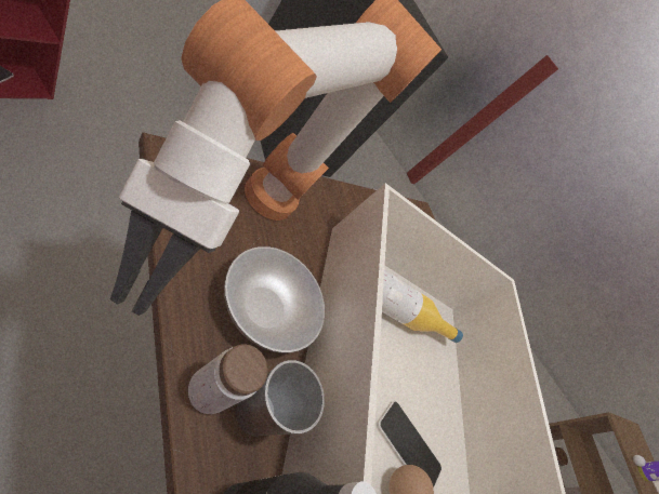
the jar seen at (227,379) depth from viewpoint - 41.3 cm
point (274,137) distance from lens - 214.1 cm
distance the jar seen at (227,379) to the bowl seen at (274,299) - 23.2 cm
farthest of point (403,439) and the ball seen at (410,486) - point (403,439)
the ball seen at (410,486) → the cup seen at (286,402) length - 22.4 cm
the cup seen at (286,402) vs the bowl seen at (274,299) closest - the cup
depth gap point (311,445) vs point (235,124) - 16.3 cm
